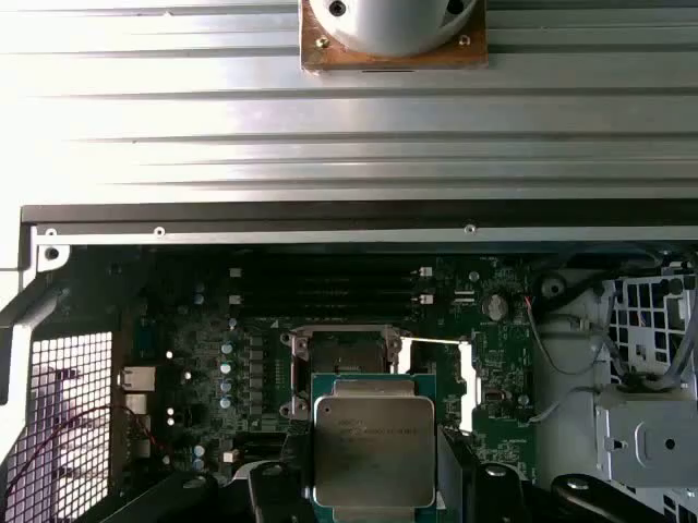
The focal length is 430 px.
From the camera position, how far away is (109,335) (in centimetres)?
29.7

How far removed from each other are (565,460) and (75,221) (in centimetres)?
37.1

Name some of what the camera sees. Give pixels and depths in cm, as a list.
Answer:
- cpu cover (469,380): 28.0 cm

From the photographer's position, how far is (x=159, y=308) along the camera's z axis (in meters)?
0.338

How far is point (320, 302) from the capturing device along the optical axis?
0.335 m

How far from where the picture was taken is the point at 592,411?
13.40 inches

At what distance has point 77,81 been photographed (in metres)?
0.377

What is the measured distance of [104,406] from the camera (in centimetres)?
28.9

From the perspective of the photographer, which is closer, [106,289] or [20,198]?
[106,289]

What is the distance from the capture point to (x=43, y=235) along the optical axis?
0.634 feet

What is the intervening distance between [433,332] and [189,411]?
0.195 metres

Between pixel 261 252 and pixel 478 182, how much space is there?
19.0 cm

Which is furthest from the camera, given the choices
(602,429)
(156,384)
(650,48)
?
(650,48)

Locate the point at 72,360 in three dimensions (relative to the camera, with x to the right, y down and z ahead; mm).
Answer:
(-170, 58, 262)

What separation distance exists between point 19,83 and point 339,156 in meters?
0.293

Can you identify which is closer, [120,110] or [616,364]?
[616,364]

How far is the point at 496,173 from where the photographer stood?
36.5cm

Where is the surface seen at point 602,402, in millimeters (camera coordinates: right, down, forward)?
(153, 82, 258)
